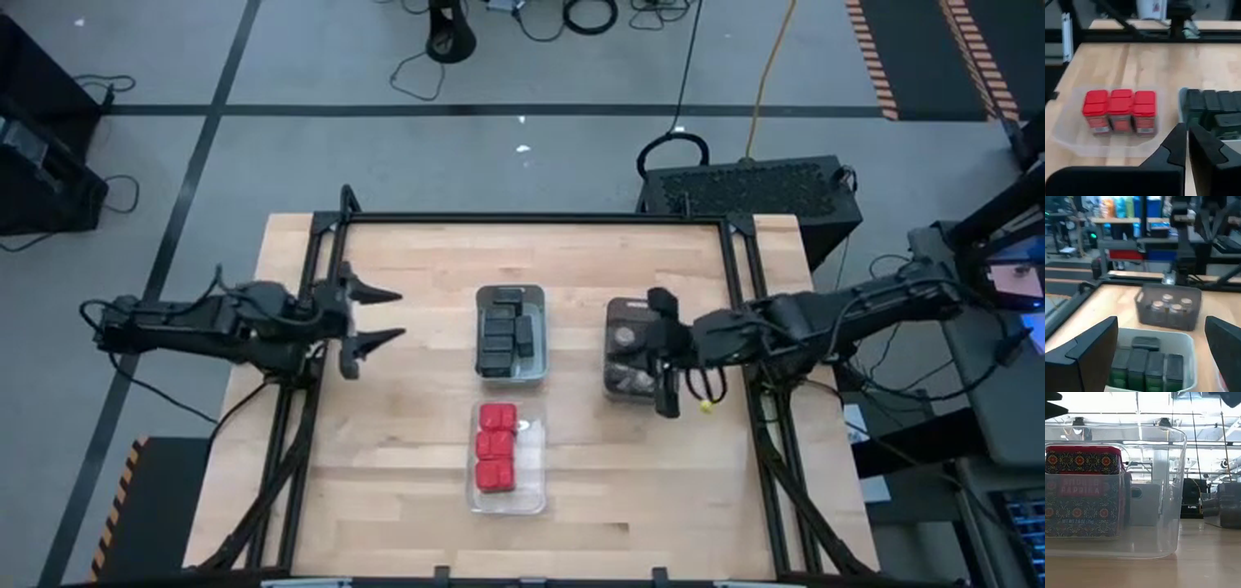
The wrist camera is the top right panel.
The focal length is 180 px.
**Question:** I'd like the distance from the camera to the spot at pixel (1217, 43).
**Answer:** about 63.8cm

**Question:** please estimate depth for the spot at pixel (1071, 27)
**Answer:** about 62.9cm

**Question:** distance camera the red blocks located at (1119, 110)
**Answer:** about 34.9cm

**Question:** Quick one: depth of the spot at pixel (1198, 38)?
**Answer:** about 63.8cm

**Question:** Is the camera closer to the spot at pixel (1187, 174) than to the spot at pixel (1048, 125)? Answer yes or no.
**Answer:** yes

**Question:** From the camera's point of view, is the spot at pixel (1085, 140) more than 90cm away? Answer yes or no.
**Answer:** no

